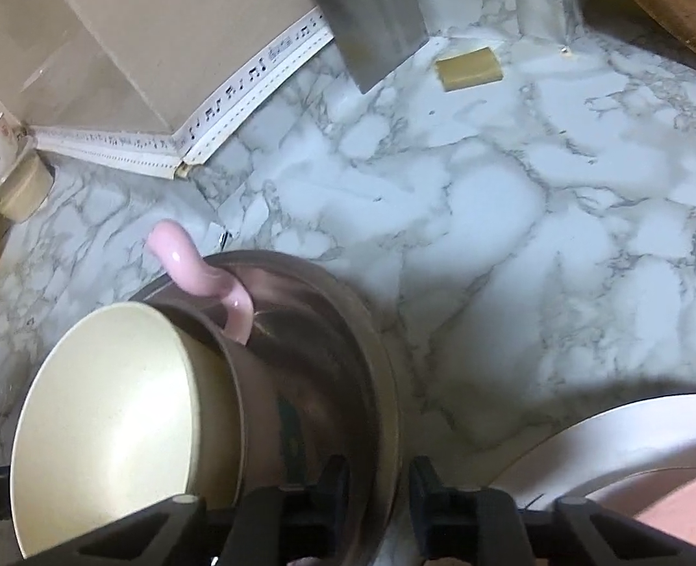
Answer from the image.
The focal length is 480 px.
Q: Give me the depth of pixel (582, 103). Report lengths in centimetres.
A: 28.2
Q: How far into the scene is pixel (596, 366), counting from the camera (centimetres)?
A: 18.9
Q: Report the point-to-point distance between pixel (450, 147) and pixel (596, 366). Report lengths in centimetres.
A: 16.9
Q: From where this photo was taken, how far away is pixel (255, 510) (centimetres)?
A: 8.3
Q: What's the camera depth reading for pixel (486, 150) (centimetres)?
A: 28.6
